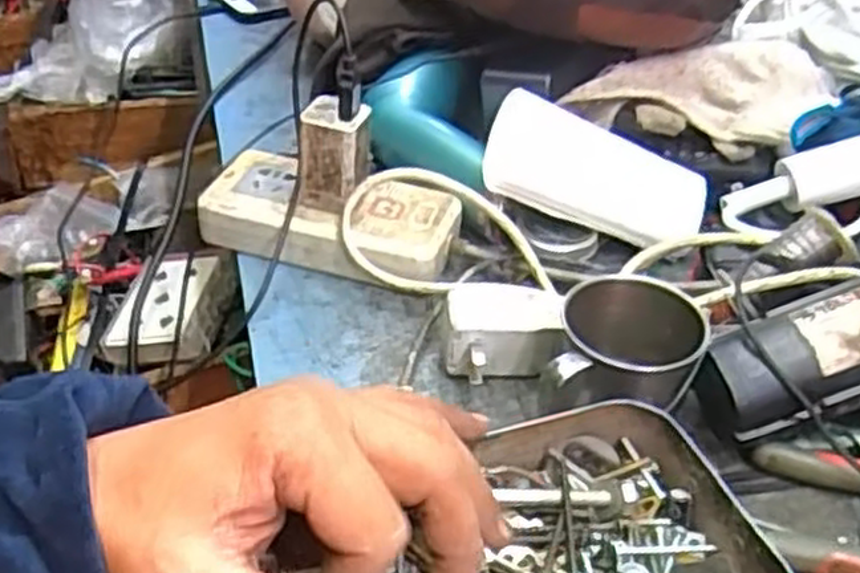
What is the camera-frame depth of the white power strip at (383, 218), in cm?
57.4
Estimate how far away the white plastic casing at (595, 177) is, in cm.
57.3
